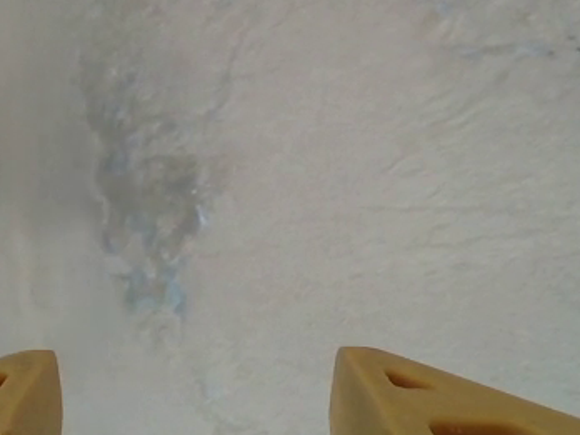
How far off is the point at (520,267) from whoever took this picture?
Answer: Approximately 21.8 cm.
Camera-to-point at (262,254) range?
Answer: Approximately 27.8 cm.
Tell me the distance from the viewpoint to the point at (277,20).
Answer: Approximately 25.9 cm.
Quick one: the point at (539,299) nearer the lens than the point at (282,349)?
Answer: Yes.
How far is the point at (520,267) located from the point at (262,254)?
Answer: 10.2 cm
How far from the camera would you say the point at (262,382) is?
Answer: The point at (262,382) sits about 28.7 cm away.
